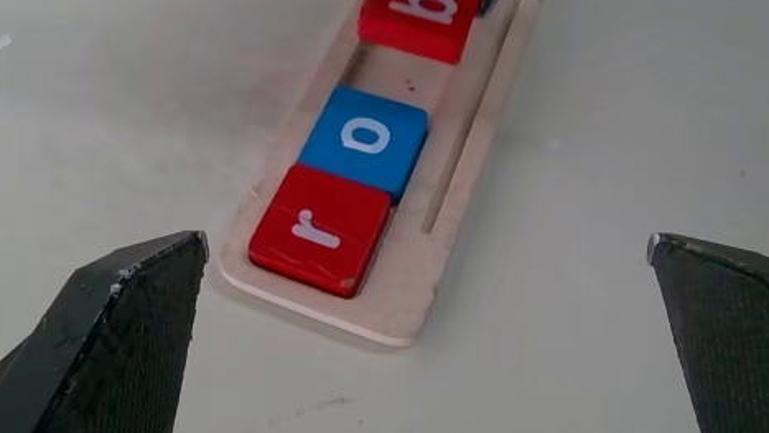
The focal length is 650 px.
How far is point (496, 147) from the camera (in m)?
0.205
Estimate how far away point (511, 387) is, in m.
0.169
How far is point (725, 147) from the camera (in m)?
0.207
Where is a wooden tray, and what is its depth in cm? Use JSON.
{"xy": [463, 97], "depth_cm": 21.0}
